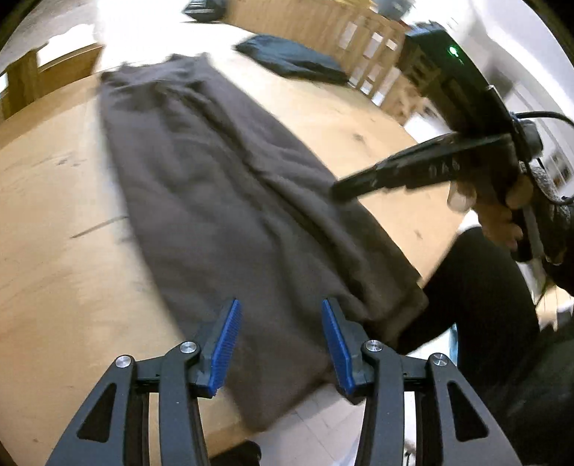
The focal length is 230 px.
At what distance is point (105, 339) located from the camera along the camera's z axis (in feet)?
0.391

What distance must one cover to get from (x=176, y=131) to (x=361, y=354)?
281 mm

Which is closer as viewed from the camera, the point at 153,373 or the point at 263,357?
the point at 153,373

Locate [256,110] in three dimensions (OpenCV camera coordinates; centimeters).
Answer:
(-4.2, -17.5, 29.2)

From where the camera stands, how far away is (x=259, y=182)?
0.729 feet

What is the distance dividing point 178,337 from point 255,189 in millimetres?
149

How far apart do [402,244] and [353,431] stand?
71.7cm

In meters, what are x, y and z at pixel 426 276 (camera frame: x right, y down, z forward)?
(0.187, 0.056, 0.261)

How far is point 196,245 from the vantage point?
17.7 centimetres

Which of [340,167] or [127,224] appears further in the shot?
[340,167]

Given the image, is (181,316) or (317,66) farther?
(317,66)

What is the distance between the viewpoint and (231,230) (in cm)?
19.2

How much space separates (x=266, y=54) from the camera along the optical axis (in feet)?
1.626

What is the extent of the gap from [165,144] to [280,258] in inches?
7.19

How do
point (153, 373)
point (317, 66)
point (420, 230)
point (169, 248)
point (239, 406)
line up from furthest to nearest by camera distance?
1. point (317, 66)
2. point (420, 230)
3. point (169, 248)
4. point (239, 406)
5. point (153, 373)

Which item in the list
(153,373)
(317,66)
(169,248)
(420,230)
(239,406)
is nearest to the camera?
(153,373)

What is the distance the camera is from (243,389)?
135mm

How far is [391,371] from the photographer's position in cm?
6.4

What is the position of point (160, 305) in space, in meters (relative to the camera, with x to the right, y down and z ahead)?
(-0.096, 0.055, 0.150)

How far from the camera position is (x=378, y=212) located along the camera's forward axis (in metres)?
0.290

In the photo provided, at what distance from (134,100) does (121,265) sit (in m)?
0.272

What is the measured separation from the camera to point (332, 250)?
19.6 cm

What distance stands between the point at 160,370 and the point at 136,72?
535 mm
